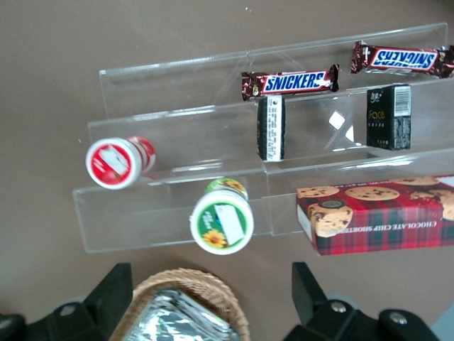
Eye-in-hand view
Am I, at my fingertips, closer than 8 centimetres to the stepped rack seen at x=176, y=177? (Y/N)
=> N.
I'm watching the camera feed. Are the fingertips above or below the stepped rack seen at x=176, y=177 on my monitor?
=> Below.
